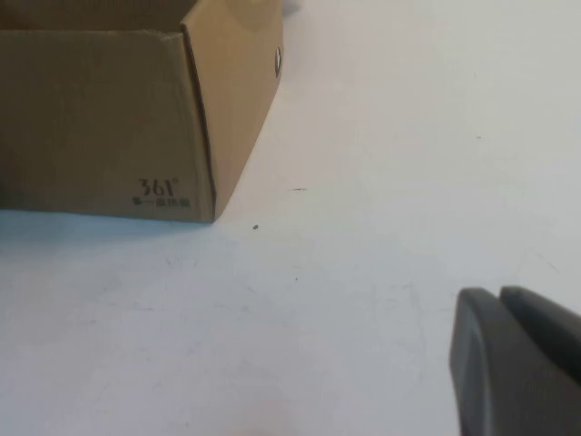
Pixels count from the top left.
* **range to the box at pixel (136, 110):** 27.0 cm
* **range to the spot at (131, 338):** 27.8 cm
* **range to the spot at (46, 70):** 26.2 cm
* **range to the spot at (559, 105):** 43.2 cm
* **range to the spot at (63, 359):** 27.2 cm
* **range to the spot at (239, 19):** 32.9 cm
